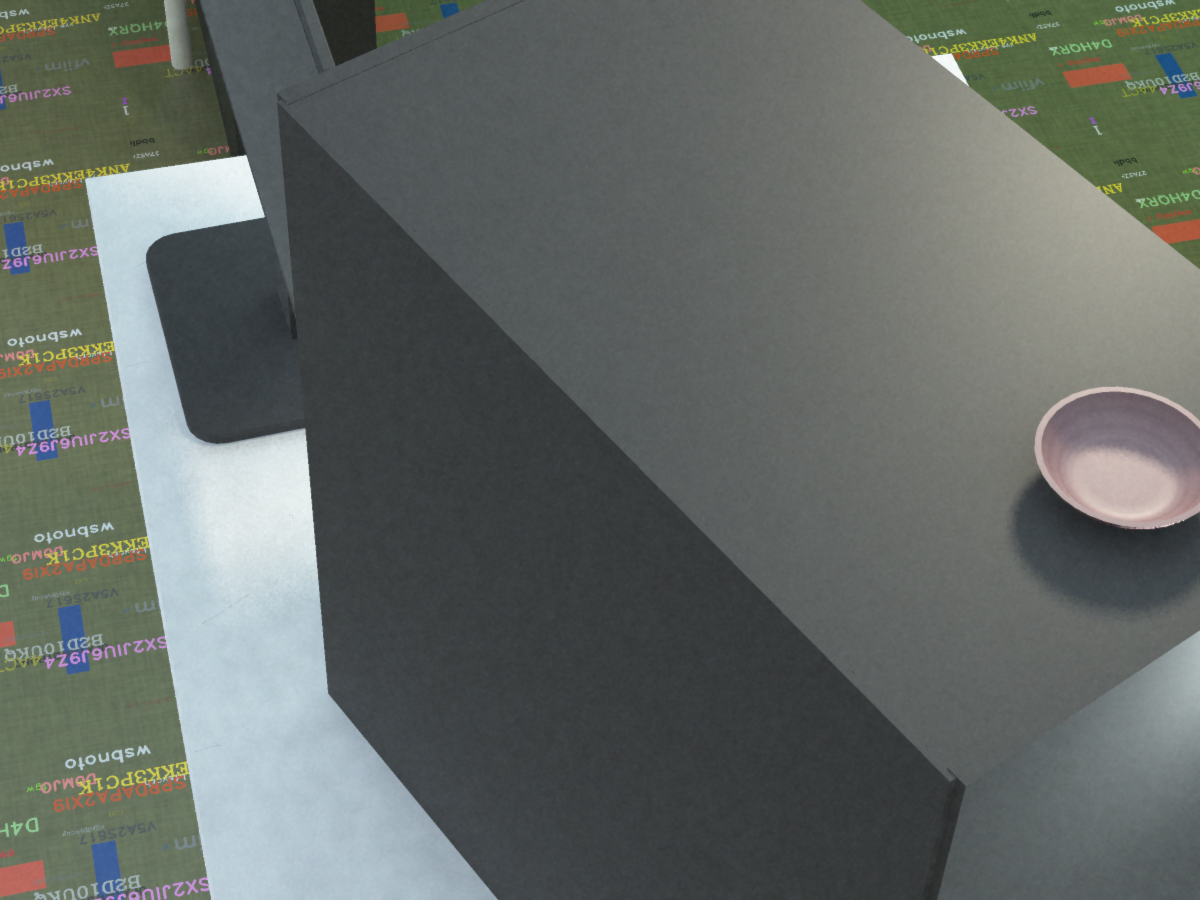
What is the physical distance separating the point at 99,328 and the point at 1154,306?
2025 millimetres

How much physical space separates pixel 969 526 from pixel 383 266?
339mm

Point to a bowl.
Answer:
[1122, 457]

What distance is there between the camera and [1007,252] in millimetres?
1220

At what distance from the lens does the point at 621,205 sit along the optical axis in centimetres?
123.3

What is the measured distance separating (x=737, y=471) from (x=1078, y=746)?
0.632 feet

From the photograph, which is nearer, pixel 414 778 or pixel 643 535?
pixel 643 535

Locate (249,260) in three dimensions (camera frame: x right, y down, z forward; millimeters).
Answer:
(-270, -146, 1919)

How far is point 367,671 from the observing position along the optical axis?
5.163ft

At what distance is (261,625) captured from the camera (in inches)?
66.93

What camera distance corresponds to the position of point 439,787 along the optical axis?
1559 millimetres

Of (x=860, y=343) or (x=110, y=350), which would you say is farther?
(x=110, y=350)

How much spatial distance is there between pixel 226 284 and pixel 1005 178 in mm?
811

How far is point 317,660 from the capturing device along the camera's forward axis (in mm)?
1682

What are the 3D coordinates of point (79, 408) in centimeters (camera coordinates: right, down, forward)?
(-61.4, -4.9, 293.6)

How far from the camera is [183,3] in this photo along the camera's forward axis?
10.728ft

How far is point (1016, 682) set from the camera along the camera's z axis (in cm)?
104.7

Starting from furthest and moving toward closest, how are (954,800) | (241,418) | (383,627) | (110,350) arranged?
(110,350), (241,418), (383,627), (954,800)
